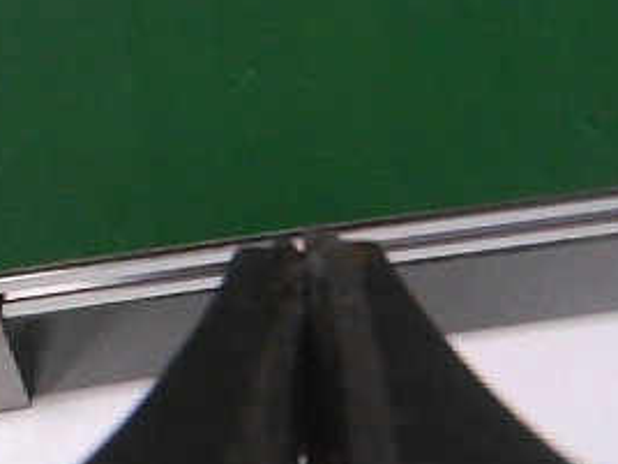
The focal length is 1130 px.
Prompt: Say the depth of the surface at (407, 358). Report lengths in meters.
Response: 0.091 meters.

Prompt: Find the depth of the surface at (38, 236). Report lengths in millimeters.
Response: 327 millimeters.

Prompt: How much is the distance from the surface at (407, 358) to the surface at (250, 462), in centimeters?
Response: 1.9 centimeters.

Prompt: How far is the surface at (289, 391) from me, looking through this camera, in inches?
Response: 3.8 inches.

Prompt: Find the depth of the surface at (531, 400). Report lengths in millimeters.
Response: 376 millimeters.

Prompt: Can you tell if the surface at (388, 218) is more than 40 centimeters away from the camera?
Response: Nope.

